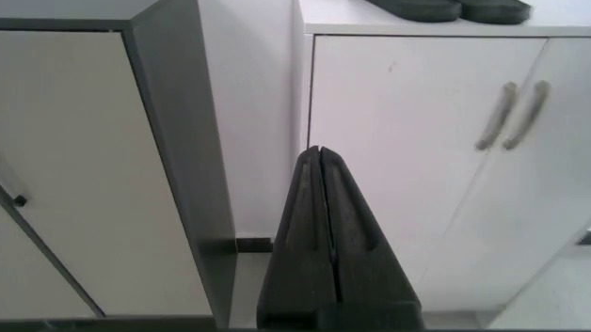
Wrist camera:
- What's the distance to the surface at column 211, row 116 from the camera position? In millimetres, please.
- Roughly 620 mm.
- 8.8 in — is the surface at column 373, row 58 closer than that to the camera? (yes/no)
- No
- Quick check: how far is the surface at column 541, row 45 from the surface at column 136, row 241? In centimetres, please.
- Just about 59.5 cm.
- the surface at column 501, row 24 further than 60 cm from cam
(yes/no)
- No
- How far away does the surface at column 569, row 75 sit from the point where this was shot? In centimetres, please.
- Roughly 33.8 cm from the viewpoint.
